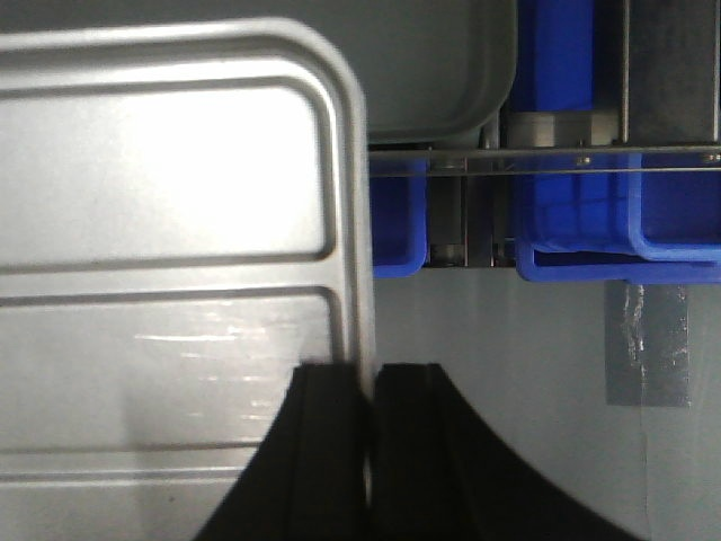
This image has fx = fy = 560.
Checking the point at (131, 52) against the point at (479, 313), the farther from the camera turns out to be the point at (479, 313).
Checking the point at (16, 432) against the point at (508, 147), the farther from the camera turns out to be the point at (508, 147).
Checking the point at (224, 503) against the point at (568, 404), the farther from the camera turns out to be the point at (568, 404).
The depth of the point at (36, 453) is 141mm.
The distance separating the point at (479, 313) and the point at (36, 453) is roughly 927mm.
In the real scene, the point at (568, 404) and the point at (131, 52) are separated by 1012mm, point to point.
